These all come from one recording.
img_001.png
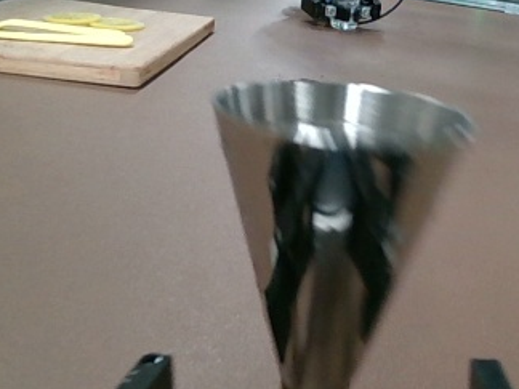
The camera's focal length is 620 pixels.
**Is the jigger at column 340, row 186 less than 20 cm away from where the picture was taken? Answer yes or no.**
yes

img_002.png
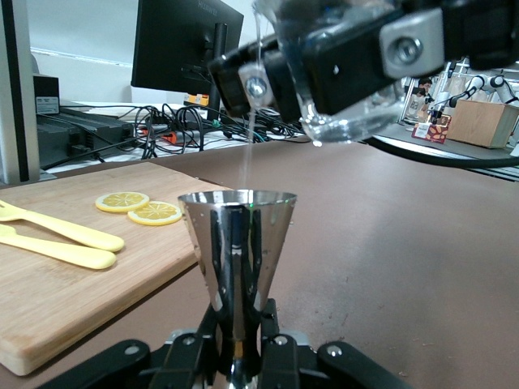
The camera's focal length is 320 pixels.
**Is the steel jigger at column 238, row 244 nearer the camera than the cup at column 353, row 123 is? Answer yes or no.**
yes

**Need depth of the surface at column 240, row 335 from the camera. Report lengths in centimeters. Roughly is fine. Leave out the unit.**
12

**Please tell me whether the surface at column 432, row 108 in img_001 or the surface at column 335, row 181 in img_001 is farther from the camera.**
surface at column 432, row 108 in img_001

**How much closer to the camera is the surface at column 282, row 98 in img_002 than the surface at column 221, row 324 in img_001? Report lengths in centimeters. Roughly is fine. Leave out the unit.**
11

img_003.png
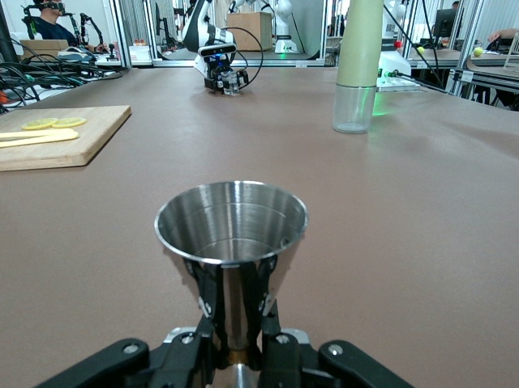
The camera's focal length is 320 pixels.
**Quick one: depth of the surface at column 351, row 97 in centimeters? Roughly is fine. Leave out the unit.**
56

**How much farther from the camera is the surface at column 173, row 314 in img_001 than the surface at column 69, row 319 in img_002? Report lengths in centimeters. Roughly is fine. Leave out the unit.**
5

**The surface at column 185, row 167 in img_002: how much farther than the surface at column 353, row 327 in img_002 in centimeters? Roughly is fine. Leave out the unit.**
34

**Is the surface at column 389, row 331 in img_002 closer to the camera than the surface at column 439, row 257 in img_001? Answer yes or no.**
yes

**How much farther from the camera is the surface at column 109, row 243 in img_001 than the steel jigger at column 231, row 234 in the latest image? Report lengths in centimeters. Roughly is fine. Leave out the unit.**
16

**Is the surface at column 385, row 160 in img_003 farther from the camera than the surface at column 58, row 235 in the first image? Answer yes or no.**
yes

